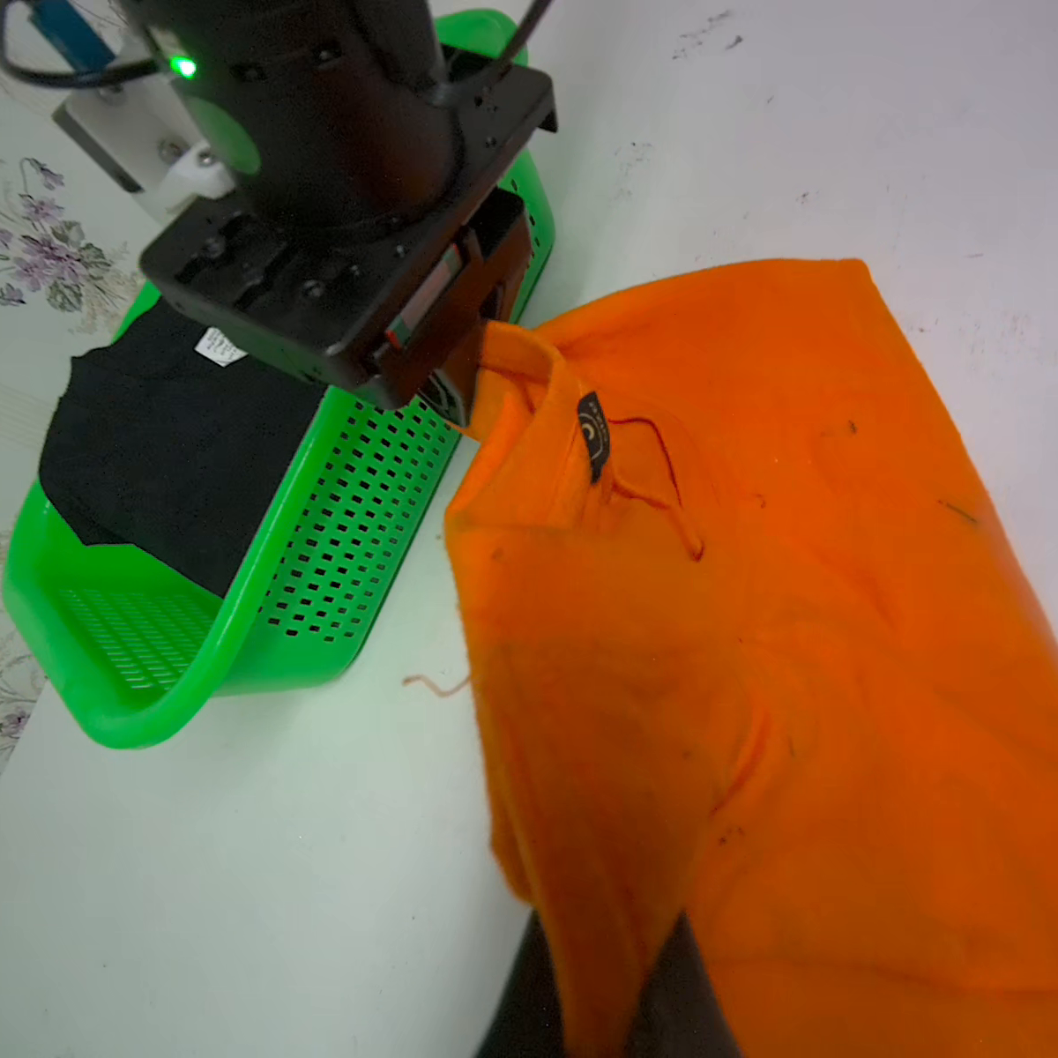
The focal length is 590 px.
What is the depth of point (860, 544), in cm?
19.8
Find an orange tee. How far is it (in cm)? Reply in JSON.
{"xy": [907, 909], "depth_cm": 16.1}
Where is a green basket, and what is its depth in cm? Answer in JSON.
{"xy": [137, 641], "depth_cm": 31.4}
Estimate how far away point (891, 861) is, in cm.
16.5
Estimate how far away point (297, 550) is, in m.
0.26
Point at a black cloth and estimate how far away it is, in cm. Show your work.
Position in the image: (173, 435)
Edge pixels: (117, 543), (207, 358)
Size in the image = sqrt((207 - 117)**2 + (543 - 358)**2) = 206 px
Actual size ~ 12.2 cm
Depth = focal length * actual size / size in the image = 590 * 12.2 / 206 = 34.9 cm
